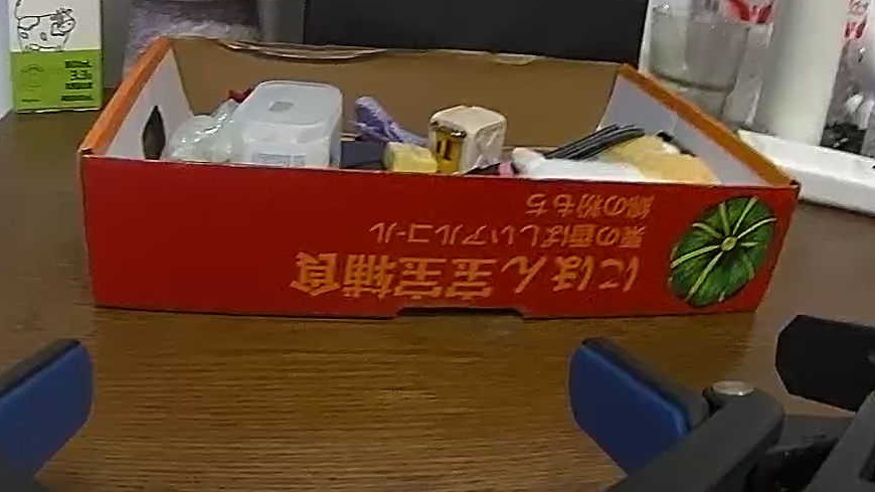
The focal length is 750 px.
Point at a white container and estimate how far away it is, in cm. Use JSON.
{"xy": [286, 124], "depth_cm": 31.2}
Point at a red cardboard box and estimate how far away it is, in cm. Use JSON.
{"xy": [185, 237], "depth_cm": 30.1}
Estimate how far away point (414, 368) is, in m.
0.29
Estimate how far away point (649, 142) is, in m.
0.41
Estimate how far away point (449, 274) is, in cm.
31.5
